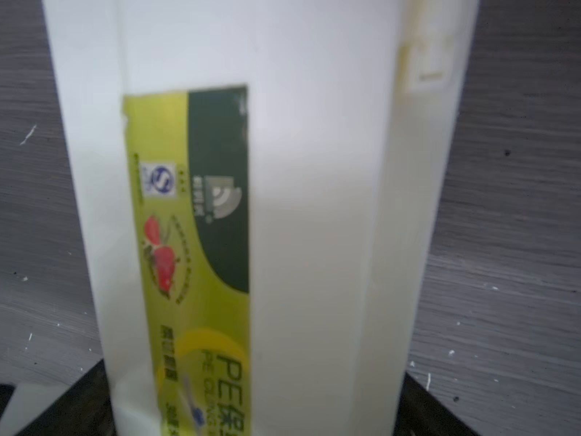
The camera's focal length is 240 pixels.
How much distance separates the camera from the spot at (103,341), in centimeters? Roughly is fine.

6 centimeters.

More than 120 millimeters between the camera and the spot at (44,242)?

Yes.

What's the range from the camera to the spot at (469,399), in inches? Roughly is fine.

6 inches.

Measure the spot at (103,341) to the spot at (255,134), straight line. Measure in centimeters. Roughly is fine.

7 centimeters.

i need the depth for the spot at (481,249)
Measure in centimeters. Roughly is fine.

14 centimeters.

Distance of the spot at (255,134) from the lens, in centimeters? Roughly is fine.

5 centimeters.

